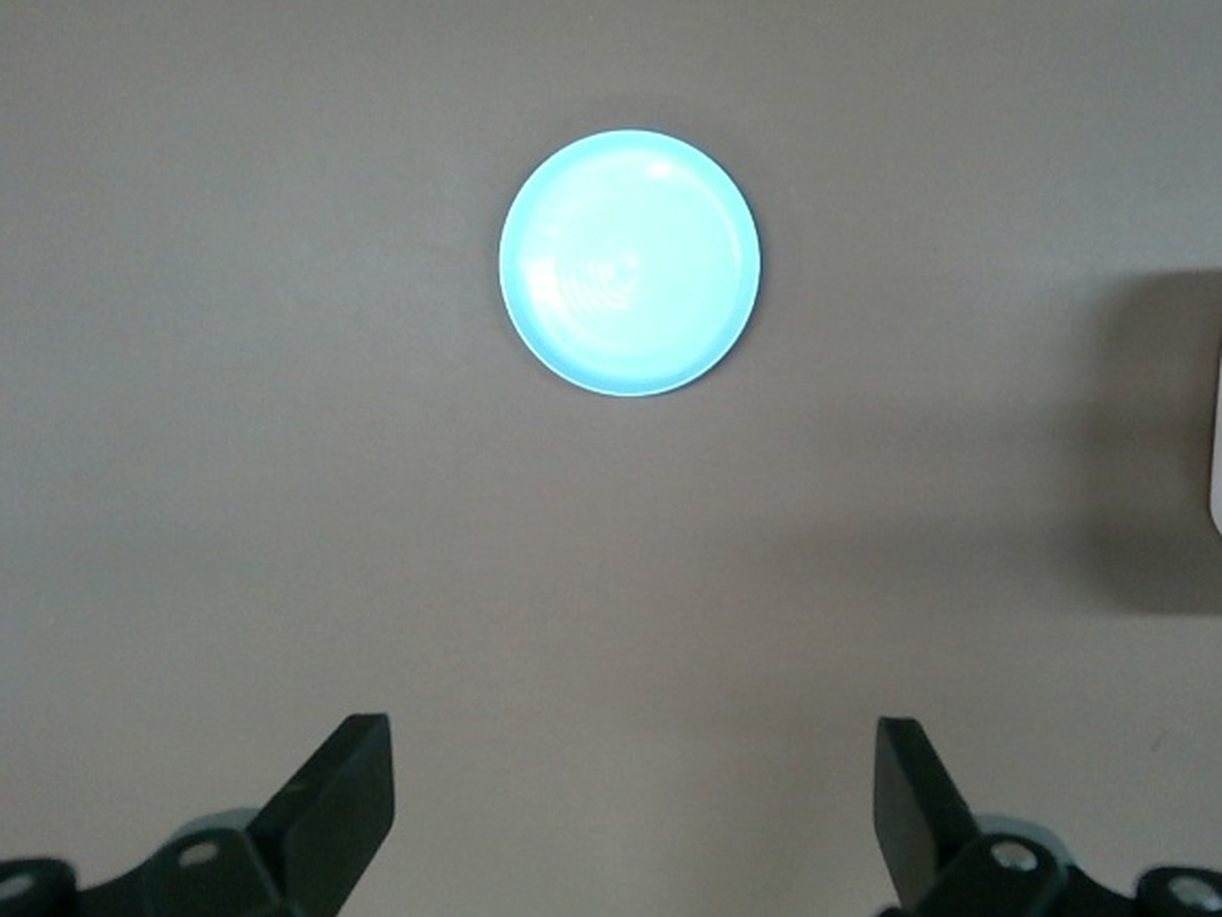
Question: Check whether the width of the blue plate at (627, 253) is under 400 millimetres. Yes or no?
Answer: yes

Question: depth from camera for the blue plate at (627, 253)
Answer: approximately 23.3 inches

